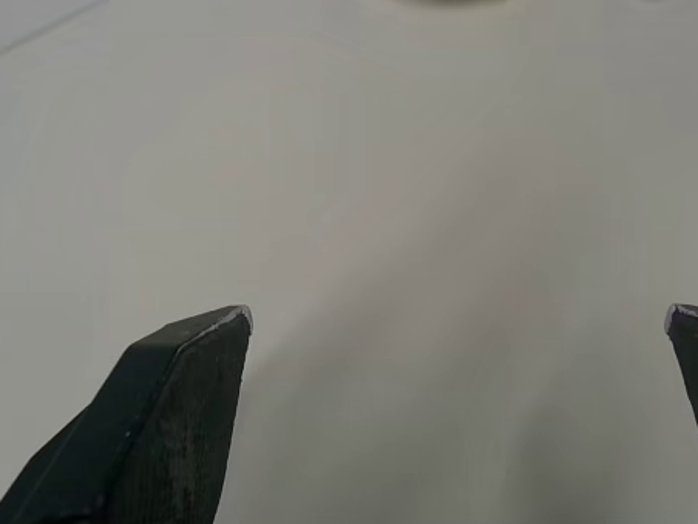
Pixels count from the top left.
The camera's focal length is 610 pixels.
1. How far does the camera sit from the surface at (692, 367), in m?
About 0.088 m.
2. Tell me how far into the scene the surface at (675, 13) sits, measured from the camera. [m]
About 0.240 m.
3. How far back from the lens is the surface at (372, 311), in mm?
About 163 mm.
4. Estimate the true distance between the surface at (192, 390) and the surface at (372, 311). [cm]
About 9.0 cm.
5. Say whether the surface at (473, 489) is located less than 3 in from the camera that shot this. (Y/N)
N.
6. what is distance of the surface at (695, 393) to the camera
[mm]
About 88 mm.
